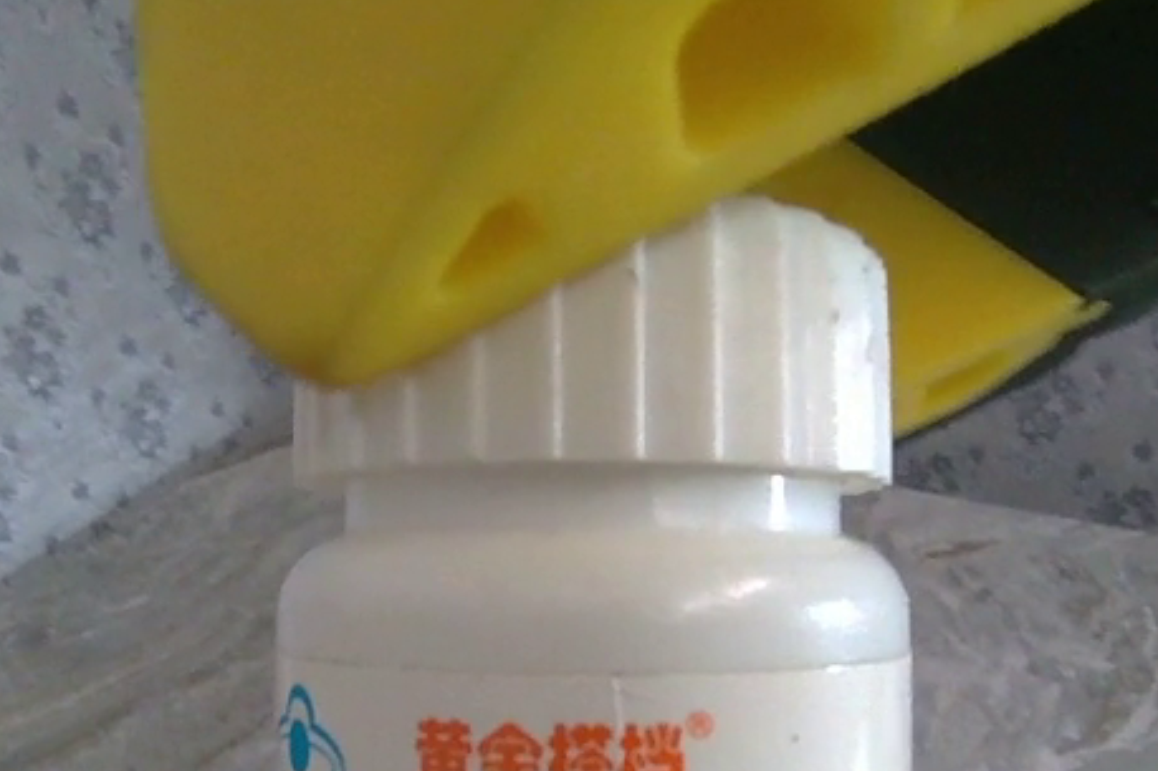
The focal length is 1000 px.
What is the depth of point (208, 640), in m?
0.461
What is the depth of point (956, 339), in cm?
9.9
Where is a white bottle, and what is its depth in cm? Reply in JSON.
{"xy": [595, 661], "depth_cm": 4.8}
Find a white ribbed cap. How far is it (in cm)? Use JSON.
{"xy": [729, 345], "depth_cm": 5.0}
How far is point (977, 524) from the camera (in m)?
0.541
